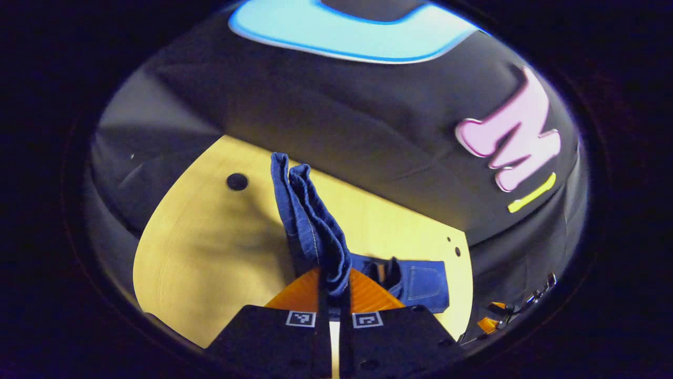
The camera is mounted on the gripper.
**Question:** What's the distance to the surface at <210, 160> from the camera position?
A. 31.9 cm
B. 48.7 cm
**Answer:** A. 31.9 cm

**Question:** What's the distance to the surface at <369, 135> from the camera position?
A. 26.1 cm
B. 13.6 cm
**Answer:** A. 26.1 cm

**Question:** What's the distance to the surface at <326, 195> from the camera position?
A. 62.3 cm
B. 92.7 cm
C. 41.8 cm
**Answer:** C. 41.8 cm

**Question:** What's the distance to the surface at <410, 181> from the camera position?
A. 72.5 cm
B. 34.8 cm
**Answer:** B. 34.8 cm

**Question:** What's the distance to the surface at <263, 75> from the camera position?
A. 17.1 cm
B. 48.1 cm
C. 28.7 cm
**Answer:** A. 17.1 cm

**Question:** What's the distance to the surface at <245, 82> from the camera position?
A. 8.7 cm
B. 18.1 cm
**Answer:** B. 18.1 cm

